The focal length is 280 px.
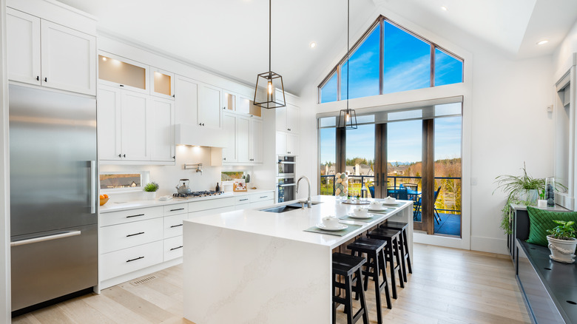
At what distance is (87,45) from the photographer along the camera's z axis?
295 cm

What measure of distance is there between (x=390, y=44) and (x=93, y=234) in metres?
5.48

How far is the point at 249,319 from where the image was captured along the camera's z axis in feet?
6.70

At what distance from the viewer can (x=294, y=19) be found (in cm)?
468

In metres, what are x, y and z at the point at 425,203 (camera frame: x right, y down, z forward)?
(2.40, 0.73, 4.91)

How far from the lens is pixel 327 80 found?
603 centimetres

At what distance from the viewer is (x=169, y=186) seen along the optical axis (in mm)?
4246

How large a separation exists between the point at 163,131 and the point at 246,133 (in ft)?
5.47

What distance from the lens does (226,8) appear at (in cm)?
391

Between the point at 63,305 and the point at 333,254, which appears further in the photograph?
the point at 63,305

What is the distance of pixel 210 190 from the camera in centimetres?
488

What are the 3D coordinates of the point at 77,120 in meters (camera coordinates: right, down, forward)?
(-2.16, -0.42, 2.86)

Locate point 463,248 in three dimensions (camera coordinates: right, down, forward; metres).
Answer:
(2.82, 1.40, 4.52)

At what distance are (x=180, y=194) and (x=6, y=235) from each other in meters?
2.09

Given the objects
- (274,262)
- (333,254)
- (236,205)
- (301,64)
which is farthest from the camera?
(301,64)

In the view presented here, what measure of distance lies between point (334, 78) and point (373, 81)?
0.88 meters

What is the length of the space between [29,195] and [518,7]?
502cm

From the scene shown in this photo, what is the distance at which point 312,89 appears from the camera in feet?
20.1

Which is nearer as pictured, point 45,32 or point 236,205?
point 45,32

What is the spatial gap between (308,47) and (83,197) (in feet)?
14.5

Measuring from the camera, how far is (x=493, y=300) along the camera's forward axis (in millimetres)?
2775

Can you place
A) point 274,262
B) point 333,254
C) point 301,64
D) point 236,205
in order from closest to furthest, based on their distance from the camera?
point 274,262, point 333,254, point 236,205, point 301,64

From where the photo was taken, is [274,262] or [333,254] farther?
[333,254]
